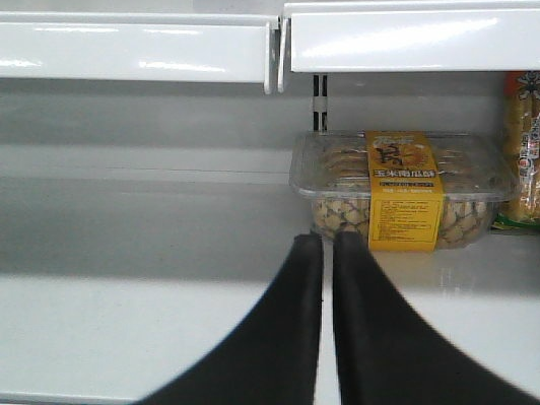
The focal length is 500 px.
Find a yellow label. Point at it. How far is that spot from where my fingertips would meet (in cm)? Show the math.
Where the fingertips would meet: at (324, 270), depth ≈ 12.0 cm
Yellow label: at (401, 186), depth ≈ 52.6 cm
Ahead = object depth - fingertip depth = 52.6 - 12.0 = 40.6 cm
Right of the fingertips ≈ 8.1 cm
Down from the fingertips ≈ 1.3 cm
Distance = √(ahead² + right² + down²) = √(40.6² + 8.1² + 1.3²) = 41.4 cm
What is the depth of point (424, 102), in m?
0.652
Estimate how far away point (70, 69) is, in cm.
27.4
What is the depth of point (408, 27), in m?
0.249
